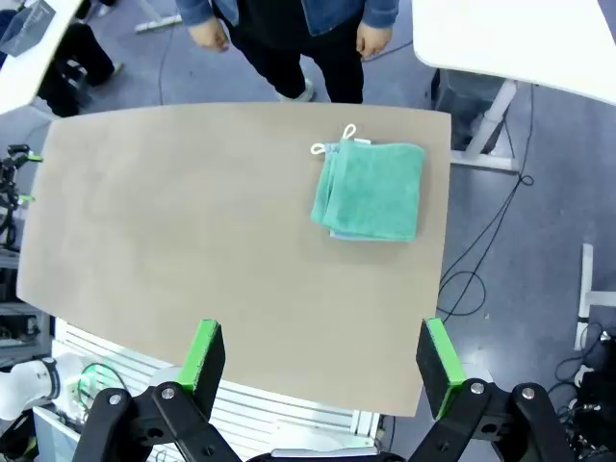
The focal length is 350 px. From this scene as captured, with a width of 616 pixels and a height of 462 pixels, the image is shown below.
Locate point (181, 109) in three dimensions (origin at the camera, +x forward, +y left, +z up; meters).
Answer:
(0.778, 0.316, 0.320)

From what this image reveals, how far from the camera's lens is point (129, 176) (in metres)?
0.783

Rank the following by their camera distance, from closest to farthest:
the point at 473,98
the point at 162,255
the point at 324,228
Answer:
the point at 324,228 < the point at 162,255 < the point at 473,98

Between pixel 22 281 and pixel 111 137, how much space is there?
0.558 m

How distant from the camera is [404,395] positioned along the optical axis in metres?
0.590

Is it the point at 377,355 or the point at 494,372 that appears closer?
the point at 377,355

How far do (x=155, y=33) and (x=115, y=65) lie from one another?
370 millimetres

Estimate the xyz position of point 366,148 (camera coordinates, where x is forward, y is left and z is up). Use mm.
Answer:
(638, -105, 171)

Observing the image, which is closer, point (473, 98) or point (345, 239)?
point (345, 239)

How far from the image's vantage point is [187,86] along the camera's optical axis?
1.866 metres

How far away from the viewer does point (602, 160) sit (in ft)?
4.360

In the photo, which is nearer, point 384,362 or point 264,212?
point 384,362

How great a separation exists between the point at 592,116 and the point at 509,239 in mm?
913

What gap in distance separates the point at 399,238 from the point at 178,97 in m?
1.789

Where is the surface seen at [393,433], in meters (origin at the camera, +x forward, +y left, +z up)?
(1.373, -0.372, -0.870)

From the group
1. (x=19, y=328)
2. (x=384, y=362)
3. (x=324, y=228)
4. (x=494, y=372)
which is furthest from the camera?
(x=19, y=328)

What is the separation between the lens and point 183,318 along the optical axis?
701 millimetres

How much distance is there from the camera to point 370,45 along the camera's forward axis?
78.0 centimetres

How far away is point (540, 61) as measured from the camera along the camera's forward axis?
621 millimetres

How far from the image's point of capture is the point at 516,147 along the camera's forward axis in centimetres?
144.7

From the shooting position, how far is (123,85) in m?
1.998

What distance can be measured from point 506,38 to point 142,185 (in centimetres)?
94.6

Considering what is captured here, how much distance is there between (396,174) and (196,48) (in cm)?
189.9
